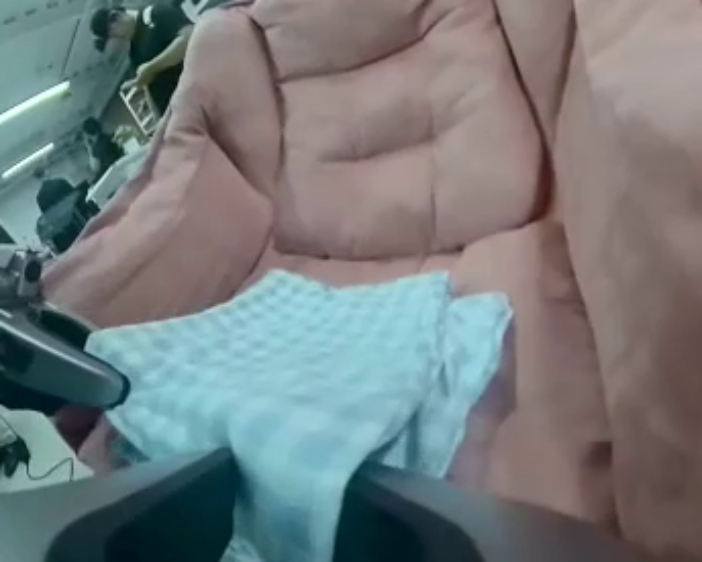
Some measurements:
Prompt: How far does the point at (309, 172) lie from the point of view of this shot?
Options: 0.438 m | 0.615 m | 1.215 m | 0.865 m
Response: 0.438 m

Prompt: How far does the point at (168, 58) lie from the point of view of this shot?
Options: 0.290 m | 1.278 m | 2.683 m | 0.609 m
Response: 1.278 m

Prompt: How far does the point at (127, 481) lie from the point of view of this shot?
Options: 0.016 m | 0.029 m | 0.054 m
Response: 0.054 m

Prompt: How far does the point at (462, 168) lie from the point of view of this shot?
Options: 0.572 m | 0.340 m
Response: 0.340 m

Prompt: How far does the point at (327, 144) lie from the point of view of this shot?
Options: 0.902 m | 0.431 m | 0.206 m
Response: 0.431 m

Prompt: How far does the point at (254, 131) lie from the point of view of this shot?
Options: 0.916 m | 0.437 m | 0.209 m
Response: 0.437 m

